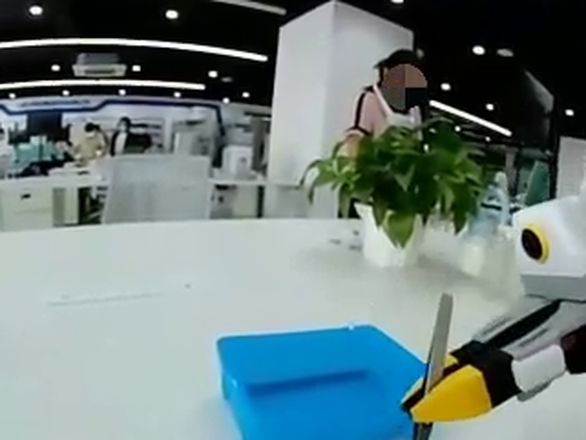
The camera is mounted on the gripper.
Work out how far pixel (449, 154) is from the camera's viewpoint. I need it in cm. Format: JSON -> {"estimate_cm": 74.5}
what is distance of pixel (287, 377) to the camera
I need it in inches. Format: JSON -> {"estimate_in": 14.1}
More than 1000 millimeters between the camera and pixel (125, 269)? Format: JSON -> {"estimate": false}
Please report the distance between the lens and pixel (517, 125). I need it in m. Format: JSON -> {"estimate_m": 1.691}
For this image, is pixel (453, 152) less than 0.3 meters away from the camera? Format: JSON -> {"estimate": false}
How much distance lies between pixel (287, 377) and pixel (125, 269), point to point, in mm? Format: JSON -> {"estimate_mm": 450}
